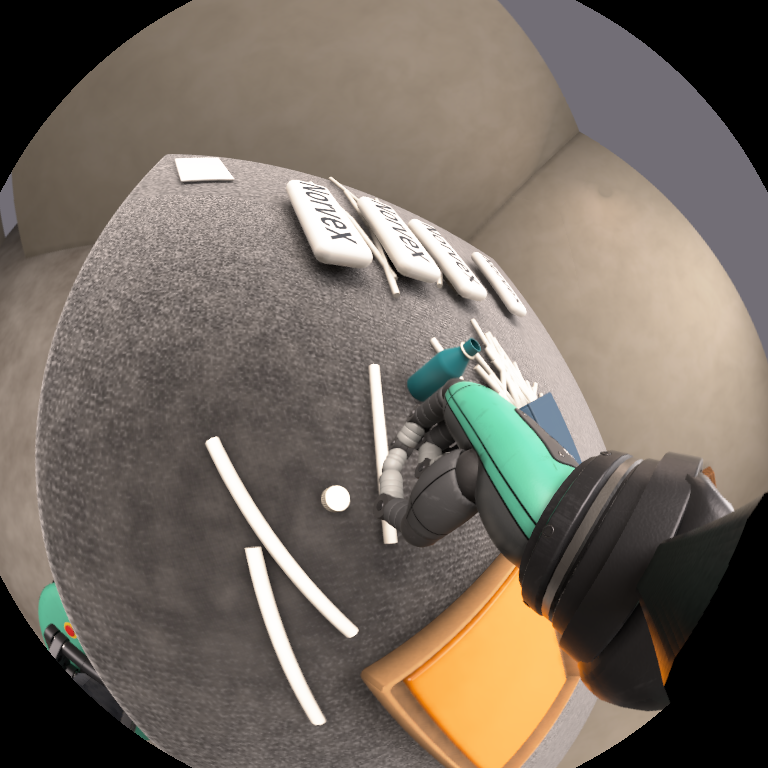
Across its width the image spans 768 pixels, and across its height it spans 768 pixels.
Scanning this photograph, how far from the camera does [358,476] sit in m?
0.286

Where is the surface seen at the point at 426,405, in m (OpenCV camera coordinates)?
(0.026, 0.013, 0.159)

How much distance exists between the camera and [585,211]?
1276 millimetres

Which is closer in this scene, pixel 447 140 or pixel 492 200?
pixel 447 140

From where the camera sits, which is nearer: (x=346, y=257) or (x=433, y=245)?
(x=346, y=257)

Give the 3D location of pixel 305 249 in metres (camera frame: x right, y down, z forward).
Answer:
(-0.156, -0.267, 0.450)

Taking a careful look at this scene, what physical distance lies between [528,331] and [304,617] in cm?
127.2

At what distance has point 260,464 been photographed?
0.232m

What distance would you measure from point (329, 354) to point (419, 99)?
1.692 metres

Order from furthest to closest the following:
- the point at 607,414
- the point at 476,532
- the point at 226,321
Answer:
the point at 607,414 → the point at 476,532 → the point at 226,321

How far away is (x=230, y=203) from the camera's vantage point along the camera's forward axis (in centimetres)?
40.3

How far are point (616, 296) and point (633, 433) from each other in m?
1.012

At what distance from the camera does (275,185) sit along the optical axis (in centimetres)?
54.2

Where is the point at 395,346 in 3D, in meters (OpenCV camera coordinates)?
(0.020, -0.065, 0.443)

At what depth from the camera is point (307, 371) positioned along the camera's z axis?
0.320 m

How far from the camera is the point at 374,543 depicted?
251mm

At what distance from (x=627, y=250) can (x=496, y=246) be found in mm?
1187

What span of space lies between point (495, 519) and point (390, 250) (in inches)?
22.97

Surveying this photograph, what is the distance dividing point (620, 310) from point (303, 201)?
2.063m

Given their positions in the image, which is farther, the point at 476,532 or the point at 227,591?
the point at 476,532

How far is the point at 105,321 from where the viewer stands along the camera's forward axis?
17.7cm

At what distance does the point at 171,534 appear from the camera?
14.7 cm

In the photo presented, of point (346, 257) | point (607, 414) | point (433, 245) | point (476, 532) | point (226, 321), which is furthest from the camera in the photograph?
point (607, 414)
